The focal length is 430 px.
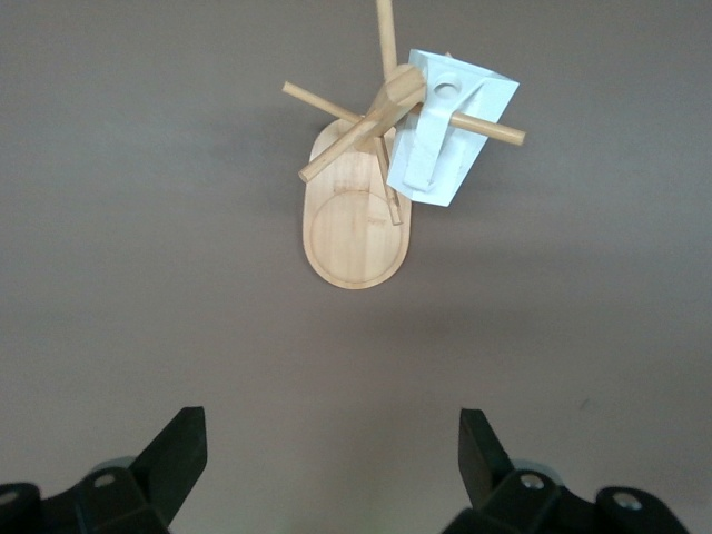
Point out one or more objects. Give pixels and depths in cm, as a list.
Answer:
- rack (356, 223): 55.4 cm
- cup (452, 131): 31.0 cm

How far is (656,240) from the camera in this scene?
60.3 cm

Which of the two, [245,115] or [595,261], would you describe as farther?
[595,261]

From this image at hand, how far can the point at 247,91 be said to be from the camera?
52.5 centimetres

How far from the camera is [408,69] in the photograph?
0.839 feet

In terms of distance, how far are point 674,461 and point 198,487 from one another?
726mm

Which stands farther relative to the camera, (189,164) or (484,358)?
(484,358)

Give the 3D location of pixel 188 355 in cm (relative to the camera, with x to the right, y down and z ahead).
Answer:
(-23.0, 11.2, 57.8)

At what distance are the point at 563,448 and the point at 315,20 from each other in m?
0.69

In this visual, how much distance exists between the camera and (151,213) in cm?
54.1

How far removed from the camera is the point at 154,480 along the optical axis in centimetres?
11.5

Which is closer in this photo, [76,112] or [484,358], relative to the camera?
[76,112]

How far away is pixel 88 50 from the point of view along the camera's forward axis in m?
0.50

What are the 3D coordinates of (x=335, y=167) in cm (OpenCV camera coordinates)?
(-3.0, -13.0, 53.9)

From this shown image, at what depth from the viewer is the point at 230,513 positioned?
2.053 ft

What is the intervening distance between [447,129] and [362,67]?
0.28 m

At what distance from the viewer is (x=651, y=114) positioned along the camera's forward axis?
0.57m

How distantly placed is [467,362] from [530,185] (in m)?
0.26
